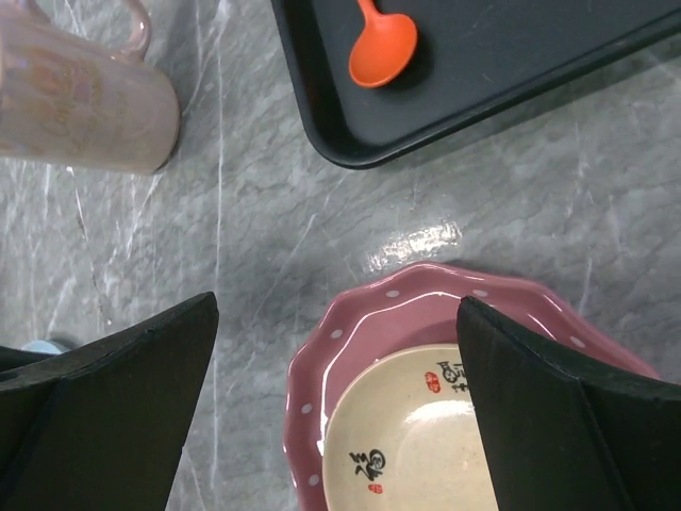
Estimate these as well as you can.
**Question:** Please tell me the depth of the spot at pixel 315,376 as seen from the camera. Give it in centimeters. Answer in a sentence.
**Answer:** It's roughly 24.5 cm from the lens.

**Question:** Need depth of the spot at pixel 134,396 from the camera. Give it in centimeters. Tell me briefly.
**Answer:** Approximately 9.4 cm.

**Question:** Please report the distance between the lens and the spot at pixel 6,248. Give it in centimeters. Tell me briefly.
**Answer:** 48.3 cm from the camera.

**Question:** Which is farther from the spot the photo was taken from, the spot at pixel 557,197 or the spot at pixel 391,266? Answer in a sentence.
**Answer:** The spot at pixel 391,266 is the farther one.

